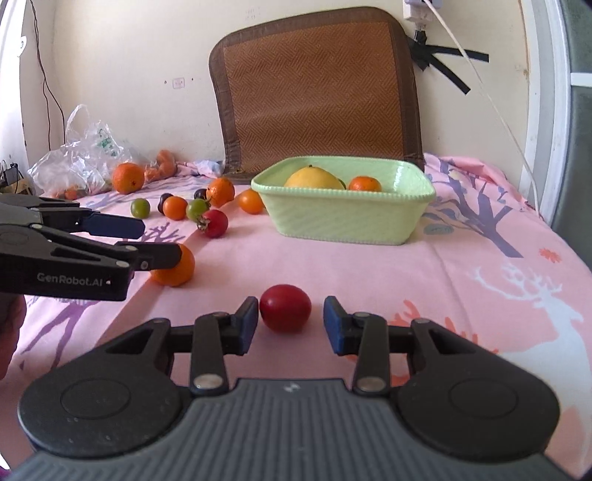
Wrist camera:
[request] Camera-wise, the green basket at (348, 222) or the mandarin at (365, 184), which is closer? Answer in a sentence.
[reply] Between the green basket at (348, 222) and the mandarin at (365, 184), the one that comes first in depth is the green basket.
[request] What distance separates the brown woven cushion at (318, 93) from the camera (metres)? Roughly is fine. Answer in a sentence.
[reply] The camera is separated from the brown woven cushion at (318, 93) by 0.46 m.
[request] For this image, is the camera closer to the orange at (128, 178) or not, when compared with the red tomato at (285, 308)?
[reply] nope
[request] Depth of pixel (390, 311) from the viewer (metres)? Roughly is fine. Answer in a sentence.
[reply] From where the picture was taken, pixel (390, 311) is about 0.17 m away.
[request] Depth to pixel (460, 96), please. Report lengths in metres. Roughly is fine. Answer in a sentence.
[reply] Seen from the camera, pixel (460, 96) lies at a depth of 0.40 m.
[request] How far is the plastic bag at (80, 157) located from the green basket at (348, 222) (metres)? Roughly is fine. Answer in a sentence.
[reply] The green basket at (348, 222) lies at a distance from the plastic bag at (80, 157) of about 0.64 m.
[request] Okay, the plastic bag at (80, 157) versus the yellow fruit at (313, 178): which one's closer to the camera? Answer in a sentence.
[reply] Depth-wise, of the plastic bag at (80, 157) and the yellow fruit at (313, 178), the nearer is the yellow fruit.
